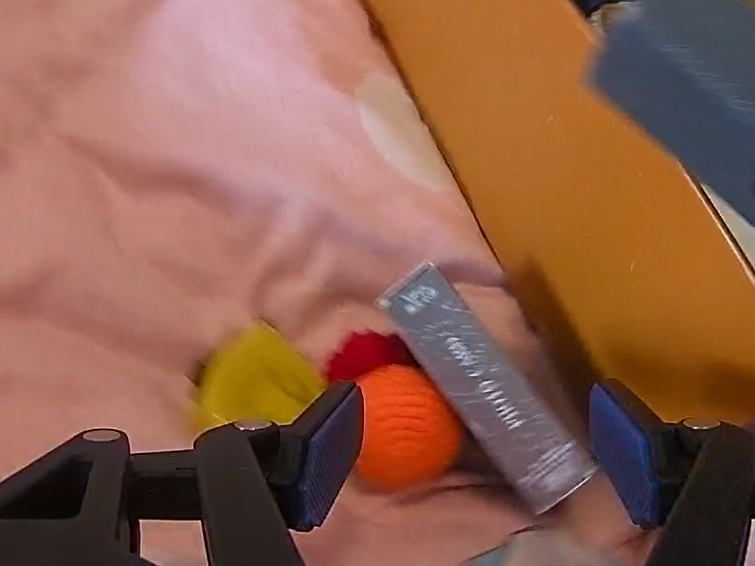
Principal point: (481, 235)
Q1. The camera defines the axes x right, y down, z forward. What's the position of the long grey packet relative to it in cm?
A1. (0.3, 4.7, 21.2)

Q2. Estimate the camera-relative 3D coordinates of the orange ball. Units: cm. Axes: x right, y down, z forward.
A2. (-2.3, 6.1, 21.0)

